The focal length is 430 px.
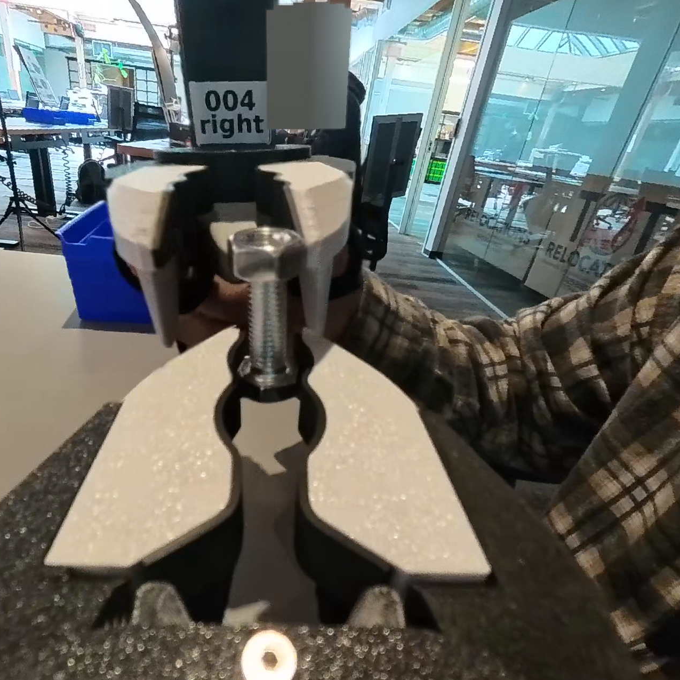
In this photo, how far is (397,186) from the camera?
187.0 centimetres

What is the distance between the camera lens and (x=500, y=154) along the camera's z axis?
11.812 feet

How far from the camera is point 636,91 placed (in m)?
2.448

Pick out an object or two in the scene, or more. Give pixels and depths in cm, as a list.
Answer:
- hex bolt [265, 298]: 10.2 cm

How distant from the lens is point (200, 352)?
0.354 feet

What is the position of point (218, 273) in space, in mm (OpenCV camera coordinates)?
(-59, -30, 191)

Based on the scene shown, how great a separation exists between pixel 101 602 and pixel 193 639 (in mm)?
16

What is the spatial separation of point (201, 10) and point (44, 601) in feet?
0.720

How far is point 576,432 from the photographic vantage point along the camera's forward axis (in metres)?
0.359

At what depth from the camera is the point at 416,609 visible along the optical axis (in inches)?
2.44

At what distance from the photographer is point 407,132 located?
5.762ft

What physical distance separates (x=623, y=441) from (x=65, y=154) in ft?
17.292

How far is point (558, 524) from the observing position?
0.331m

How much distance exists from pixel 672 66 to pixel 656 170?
0.437 metres

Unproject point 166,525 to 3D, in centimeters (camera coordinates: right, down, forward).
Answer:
(-2.9, 3.0, 6.3)
